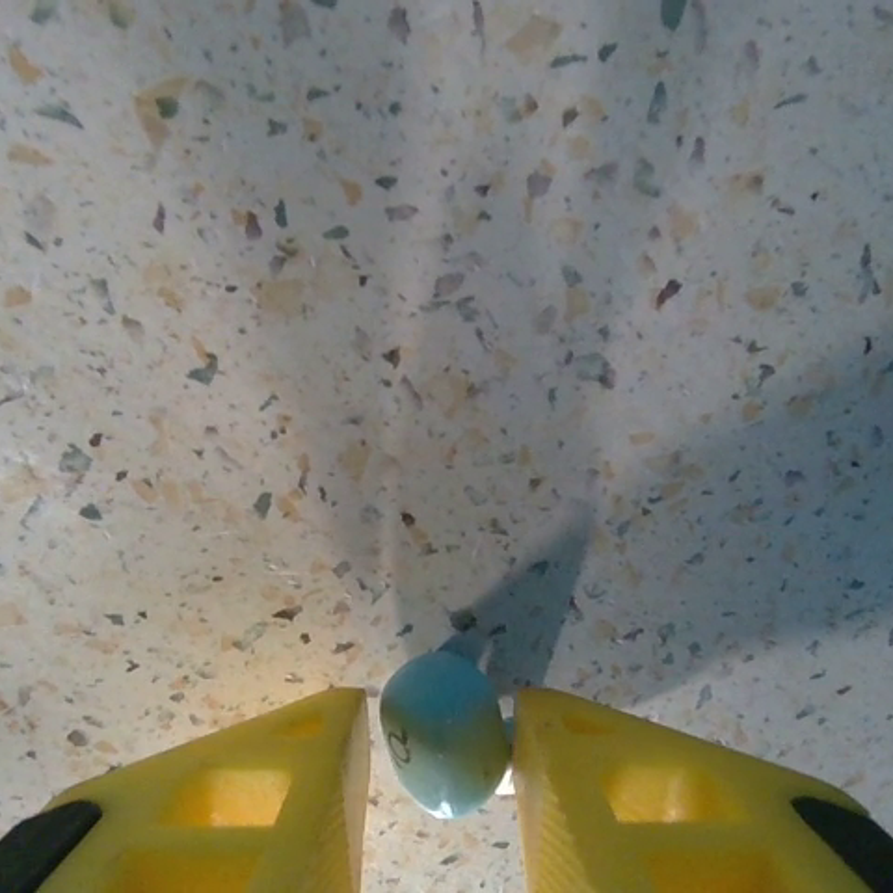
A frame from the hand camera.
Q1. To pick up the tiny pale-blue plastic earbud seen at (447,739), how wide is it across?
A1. 1.5 cm.

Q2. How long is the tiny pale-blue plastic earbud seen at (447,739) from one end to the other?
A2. 2.1 cm.

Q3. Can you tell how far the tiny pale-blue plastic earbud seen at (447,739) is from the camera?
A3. 8.9 cm.

